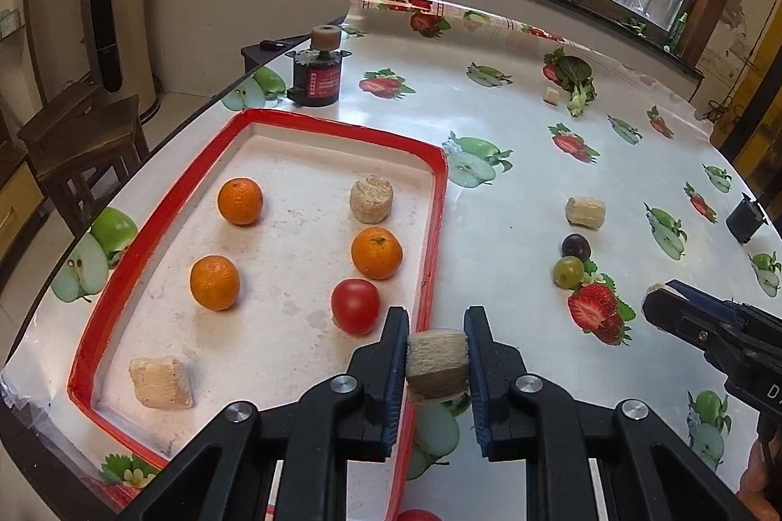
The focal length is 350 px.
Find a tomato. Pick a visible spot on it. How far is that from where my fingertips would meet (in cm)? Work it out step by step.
Where the fingertips would meet: at (433, 318), depth ≈ 13.1 cm
Tomato: at (355, 299), depth ≈ 19.9 cm
Ahead = object depth - fingertip depth = 19.9 - 13.1 = 6.8 cm
Right of the fingertips ≈ -4.6 cm
Down from the fingertips ≈ 0.8 cm
Distance = sqrt(ahead^2 + right^2 + down^2) = sqrt(6.8^2 + (-4.6)^2 + 0.8^2) = 8.2 cm
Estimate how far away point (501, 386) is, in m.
0.077
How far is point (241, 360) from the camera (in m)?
0.178
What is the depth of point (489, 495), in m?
0.159
